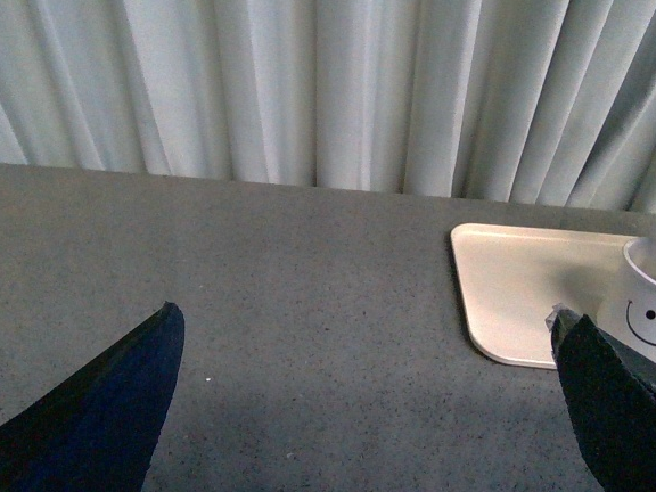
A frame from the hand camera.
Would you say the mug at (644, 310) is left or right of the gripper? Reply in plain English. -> To center on the mug at (644, 310), the arm must translate right.
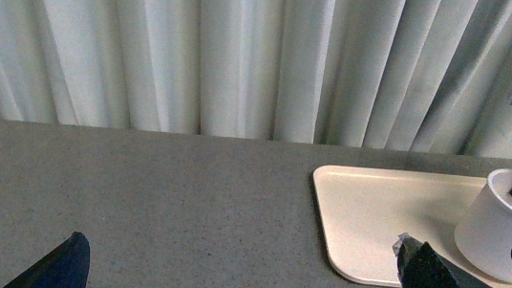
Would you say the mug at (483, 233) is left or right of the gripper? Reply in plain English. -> To center on the mug at (483, 233), the arm must translate right.
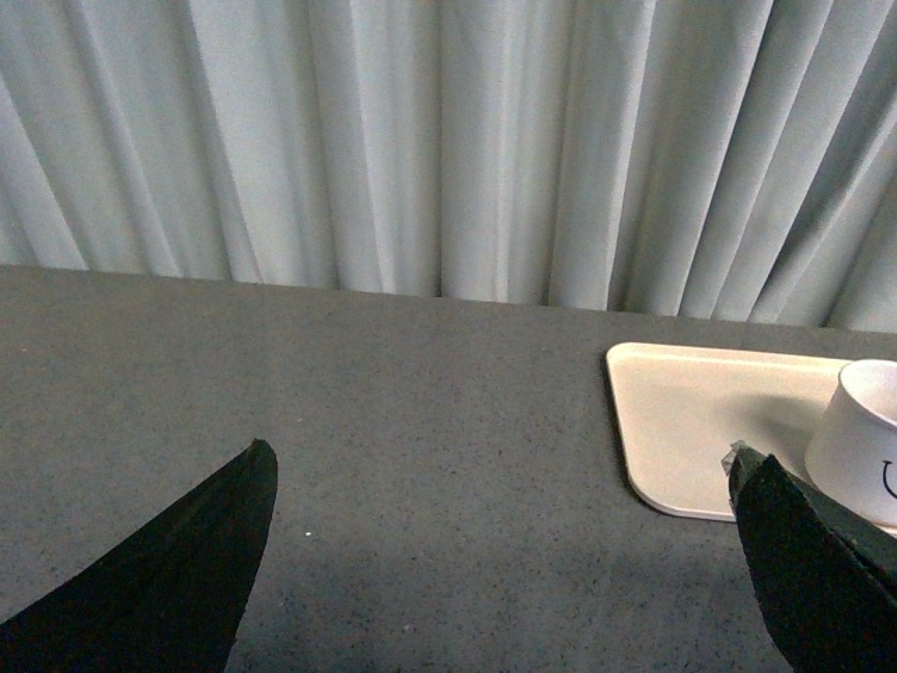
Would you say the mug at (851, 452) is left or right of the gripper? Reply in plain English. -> To center on the mug at (851, 452), the arm must translate right.
